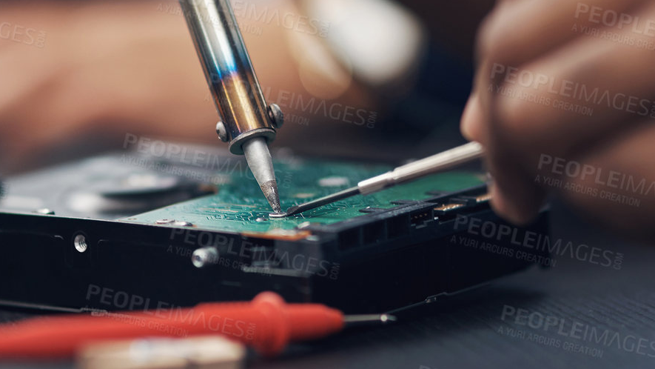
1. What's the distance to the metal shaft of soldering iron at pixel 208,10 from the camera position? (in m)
0.328
